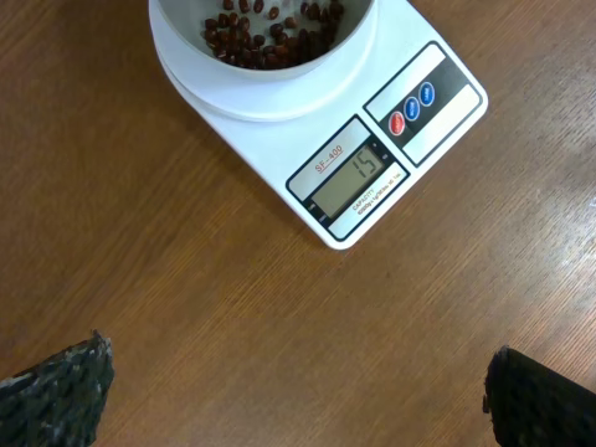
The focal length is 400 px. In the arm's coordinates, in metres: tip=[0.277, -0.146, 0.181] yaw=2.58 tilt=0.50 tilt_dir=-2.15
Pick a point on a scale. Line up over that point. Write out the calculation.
Scale: at (343, 130)
Where the gripper would land: (300, 283)
Offset right in the picture ≈ 0.027 m
Offset up in the picture ≈ 0.103 m
Picture right, in the arm's axes = (cos(yaw), sin(yaw)) = (cos(2.58), sin(2.58)) = (-0.846, 0.533)
Picture up, in the arm's axes = (-sin(yaw), cos(yaw)) = (-0.533, -0.846)
Move = offset right * picture right + offset up * picture up = 0.027 * (-0.846, 0.533) + 0.103 * (-0.533, -0.846) = (-0.078, -0.073) m
New position = tip + move = (0.277, -0.146) + (-0.078, -0.073) = (0.199, -0.219) m
Distance to move = sqrt((-0.078)^2 + (-0.073)^2) = 0.107 m
Lined up already (within 0.02 m)? 0.107 >= 0.02, so no
